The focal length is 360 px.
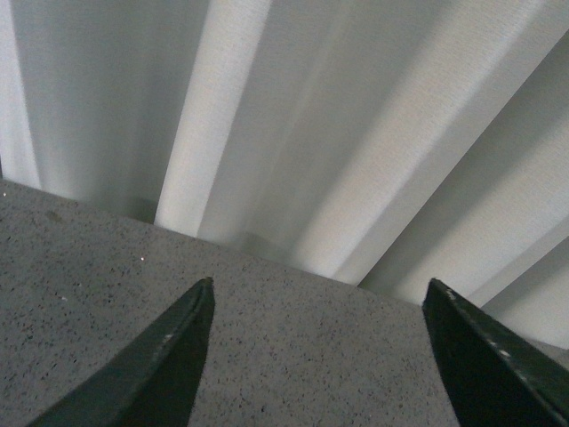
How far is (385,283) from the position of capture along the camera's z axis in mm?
449

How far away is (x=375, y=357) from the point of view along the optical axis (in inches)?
13.12

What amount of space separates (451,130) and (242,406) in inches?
10.10

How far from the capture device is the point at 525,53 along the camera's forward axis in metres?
0.24

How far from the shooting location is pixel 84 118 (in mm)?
286

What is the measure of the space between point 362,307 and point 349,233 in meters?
0.09

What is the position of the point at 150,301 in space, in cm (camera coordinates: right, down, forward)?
(-10.7, 6.6, 28.2)

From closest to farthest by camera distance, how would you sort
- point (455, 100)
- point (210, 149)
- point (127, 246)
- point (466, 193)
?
point (455, 100)
point (210, 149)
point (127, 246)
point (466, 193)

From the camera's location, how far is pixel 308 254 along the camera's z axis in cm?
39.7

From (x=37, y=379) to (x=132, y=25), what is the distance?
0.808ft

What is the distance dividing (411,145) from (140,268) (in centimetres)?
24.8

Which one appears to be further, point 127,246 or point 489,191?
point 489,191

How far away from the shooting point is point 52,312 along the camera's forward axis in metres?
0.24

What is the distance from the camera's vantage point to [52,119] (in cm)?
27.5

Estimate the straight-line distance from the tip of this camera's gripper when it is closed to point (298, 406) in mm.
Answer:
204

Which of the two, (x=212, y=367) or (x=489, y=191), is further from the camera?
(x=489, y=191)

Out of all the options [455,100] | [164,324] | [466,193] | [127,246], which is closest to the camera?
[164,324]

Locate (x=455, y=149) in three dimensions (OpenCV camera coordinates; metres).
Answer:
(0.142, -0.057, 0.294)

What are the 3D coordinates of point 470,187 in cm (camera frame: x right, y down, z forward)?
(18.9, -3.2, 35.8)

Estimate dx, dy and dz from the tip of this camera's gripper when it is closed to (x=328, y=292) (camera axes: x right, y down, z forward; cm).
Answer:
(3.7, 5.6, 27.2)

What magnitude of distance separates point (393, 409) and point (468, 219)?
202 mm

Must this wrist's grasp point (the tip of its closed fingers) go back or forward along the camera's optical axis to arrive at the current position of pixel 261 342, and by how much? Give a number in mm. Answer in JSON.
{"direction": "forward", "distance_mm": 193}

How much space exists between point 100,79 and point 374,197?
24.6 cm

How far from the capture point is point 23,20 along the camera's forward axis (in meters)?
0.23

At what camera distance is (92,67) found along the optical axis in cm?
26.4

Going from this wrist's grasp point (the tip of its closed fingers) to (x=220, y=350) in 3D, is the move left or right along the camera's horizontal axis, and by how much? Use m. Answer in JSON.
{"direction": "left", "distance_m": 0.059}
